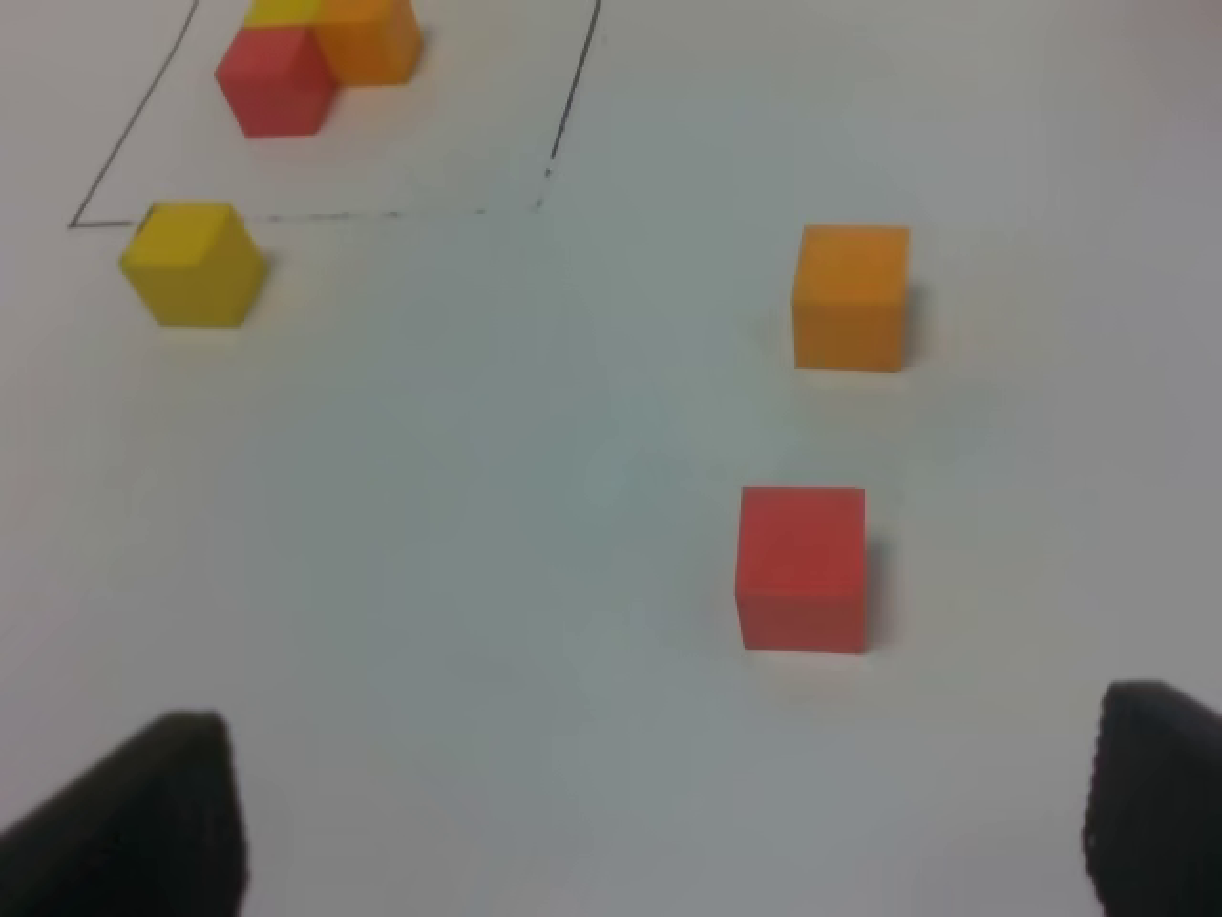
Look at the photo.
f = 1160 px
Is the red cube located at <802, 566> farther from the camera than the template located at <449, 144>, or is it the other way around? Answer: The template
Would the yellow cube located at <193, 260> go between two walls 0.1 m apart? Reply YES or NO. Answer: YES
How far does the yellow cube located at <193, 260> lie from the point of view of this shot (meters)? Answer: 0.500 m
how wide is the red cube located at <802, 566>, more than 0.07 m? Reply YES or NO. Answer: NO
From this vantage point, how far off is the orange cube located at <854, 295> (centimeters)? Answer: 42.9 cm
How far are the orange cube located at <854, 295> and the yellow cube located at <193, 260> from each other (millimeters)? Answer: 278 mm
